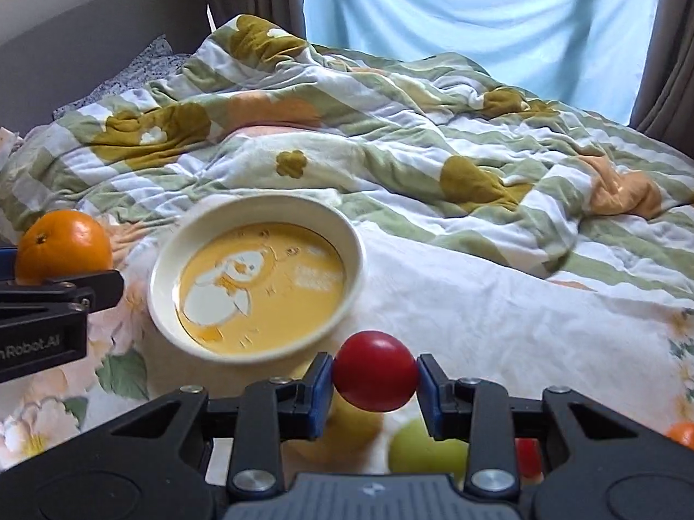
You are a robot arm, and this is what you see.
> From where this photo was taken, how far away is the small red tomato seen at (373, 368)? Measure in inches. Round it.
5
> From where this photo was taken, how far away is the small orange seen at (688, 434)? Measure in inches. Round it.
8
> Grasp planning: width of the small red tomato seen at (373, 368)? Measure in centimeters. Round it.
3
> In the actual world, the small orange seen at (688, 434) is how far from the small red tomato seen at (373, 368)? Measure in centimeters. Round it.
27
